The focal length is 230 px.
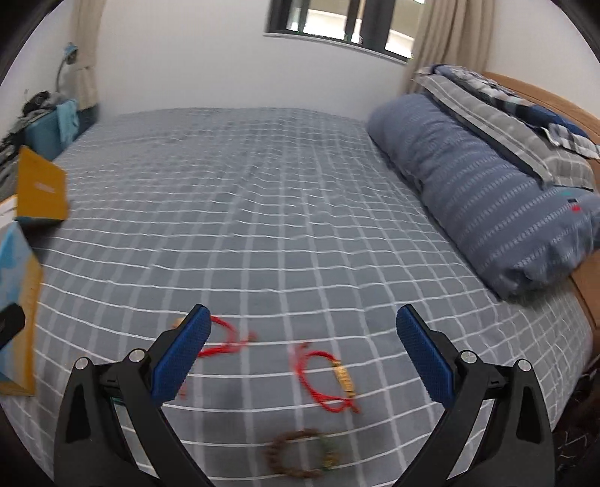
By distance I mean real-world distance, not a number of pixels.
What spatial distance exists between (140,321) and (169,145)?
686 millimetres

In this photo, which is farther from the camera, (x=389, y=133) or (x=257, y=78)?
(x=257, y=78)

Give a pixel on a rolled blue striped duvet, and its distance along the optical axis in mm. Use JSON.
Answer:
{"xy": [483, 194], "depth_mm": 331}

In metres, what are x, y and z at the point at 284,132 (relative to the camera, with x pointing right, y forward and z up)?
(-0.084, 0.803, 0.425)

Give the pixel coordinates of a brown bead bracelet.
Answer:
(300,453)

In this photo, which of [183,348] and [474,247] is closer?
[183,348]

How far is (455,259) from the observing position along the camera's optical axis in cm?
38.1

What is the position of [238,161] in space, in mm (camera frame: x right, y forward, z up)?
(-192, 604, 233)

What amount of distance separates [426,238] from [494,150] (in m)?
0.28

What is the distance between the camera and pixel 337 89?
91.8 cm

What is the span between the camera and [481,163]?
0.35 m

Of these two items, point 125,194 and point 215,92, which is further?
point 215,92

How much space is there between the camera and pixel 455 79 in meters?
0.51

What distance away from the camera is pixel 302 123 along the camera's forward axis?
0.86m

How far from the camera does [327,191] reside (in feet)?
1.76

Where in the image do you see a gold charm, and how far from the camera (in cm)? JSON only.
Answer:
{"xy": [344, 378], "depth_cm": 20.7}

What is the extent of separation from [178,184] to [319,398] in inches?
20.10

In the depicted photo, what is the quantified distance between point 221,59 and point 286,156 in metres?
0.68

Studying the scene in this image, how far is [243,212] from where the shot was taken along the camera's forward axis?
418 mm

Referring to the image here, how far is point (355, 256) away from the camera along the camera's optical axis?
36.3 centimetres
